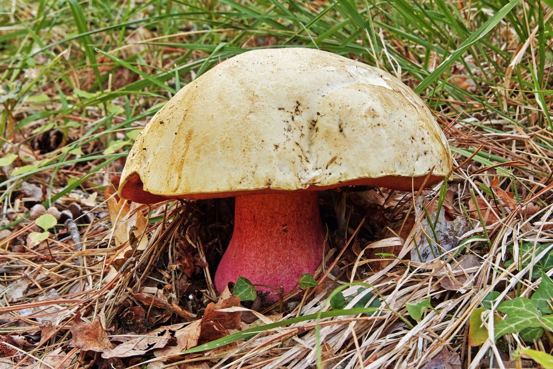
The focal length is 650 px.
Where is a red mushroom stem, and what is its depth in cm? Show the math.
Location: (273, 241)
Opposite edges: (218, 290), (317, 199)
Size in pixels = √((317 − 218)² + (290 − 199)²) = 134 px
True size ≈ 7.4 cm
Depth = focal length × true size / size in pixels = 650 × 7.4 / 134 = 35.9 cm
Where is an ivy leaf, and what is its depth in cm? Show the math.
Location: (517, 316)
Opposite edges: (495, 328), (537, 305)
Size in pixels = √((537 − 495)² + (328 − 305)²) = 48 px
True size ≈ 2.1 cm
Depth = focal length × true size / size in pixels = 650 × 2.1 / 48 = 28.4 cm
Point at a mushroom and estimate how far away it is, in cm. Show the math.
Location: (284, 151)
Opposite edges: (118, 188), (434, 121)
Size in pixels = √((434 − 118)² + (188 − 121)²) = 323 px
True size ≈ 15.1 cm
Depth = focal length × true size / size in pixels = 650 × 15.1 / 323 = 30.4 cm
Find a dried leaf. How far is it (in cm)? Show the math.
Location: (126, 221)
Opposite edges: (108, 187), (142, 249)
Size in pixels = √((142 − 108)² + (249 − 187)²) = 71 px
True size ≈ 4.6 cm
Depth = focal length × true size / size in pixels = 650 × 4.6 / 71 = 42.1 cm
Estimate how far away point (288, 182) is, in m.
0.286
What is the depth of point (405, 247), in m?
0.343
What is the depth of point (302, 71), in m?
0.311
